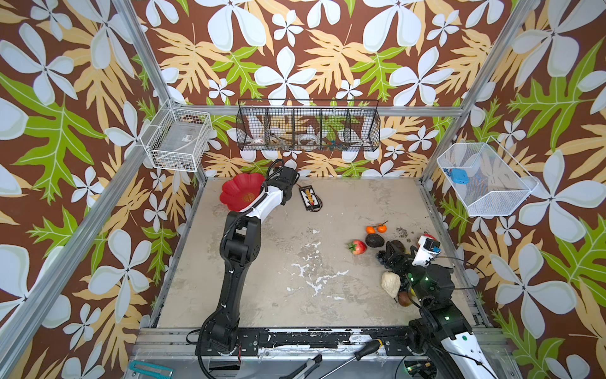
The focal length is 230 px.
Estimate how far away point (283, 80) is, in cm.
86.8
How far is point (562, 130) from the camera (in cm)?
59.1
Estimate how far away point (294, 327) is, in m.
0.796
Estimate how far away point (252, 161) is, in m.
1.183
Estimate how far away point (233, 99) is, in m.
0.920
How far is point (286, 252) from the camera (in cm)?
96.3
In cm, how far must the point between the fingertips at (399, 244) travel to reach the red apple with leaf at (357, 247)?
18.7
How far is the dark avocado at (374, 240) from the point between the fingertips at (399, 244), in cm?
16.5
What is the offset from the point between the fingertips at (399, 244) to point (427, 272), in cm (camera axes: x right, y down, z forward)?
-1.2, 3.4, -20.0
